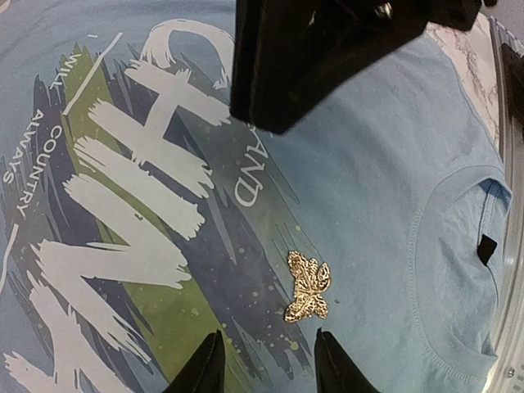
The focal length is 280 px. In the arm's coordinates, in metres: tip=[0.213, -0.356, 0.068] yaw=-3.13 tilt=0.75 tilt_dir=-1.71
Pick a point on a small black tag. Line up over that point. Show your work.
Small black tag: pixel (486, 249)
Where the gripper would land: (256, 325)
Gap right in the image ≈ 0.172 m
Gap up in the image ≈ 0.036 m
Image right, in the arm's axes = (cos(yaw), sin(yaw)) = (cos(-3.13), sin(-3.13)) = (-1.000, -0.012)
Image up, in the arm's axes = (-sin(yaw), cos(yaw)) = (0.012, -1.000)
Move = gap right × image right + gap up × image up = 0.172 × (-1.000, -0.012) + 0.036 × (0.012, -1.000) = (-0.172, -0.038) m
Goal = tip + move = (0.213, -0.356) + (-0.172, -0.038) = (0.041, -0.394) m
Distance to move = √((-0.172)² + (-0.038)²) = 0.176 m
Lined up before the move (within 0.02 m)? 0.176 ≥ 0.02, so no
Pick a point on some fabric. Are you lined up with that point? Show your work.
Fabric: pixel (155, 213)
Where the gripper would land: (256, 325)
Gap right in the image ≈ -0.061 m
Gap up in the image ≈ 0.065 m
Image right, in the arm's axes = (cos(yaw), sin(yaw)) = (cos(-3.13), sin(-3.13)) = (-1.000, -0.012)
Image up, in the arm's axes = (-sin(yaw), cos(yaw)) = (0.012, -1.000)
Move = gap right × image right + gap up × image up = -0.061 × (-1.000, -0.012) + 0.065 × (0.012, -1.000) = (0.062, -0.064) m
Goal = tip + move = (0.213, -0.356) + (0.062, -0.064) = (0.275, -0.420) m
Distance to move = √(0.062² + (-0.064)²) = 0.089 m
Lined up (within 0.02 m)? 0.089 ≥ 0.02, so no
